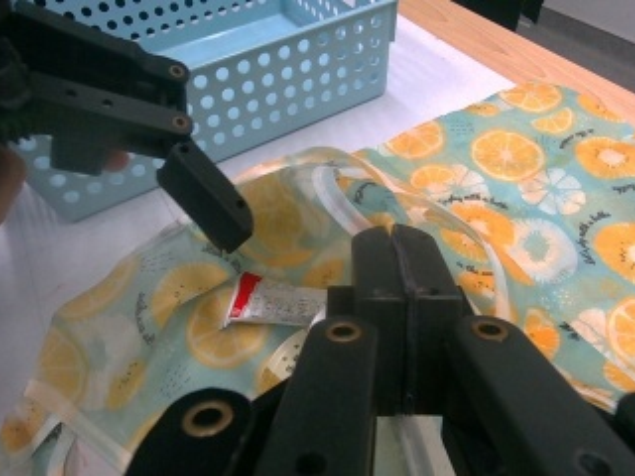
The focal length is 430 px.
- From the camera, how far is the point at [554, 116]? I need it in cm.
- roughly 31.6 cm
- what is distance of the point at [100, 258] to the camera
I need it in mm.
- roughly 289 mm
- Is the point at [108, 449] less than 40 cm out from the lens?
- yes
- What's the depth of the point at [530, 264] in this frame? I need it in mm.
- roughly 245 mm
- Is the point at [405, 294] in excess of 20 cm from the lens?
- no
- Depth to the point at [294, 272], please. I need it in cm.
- roughly 23.3 cm
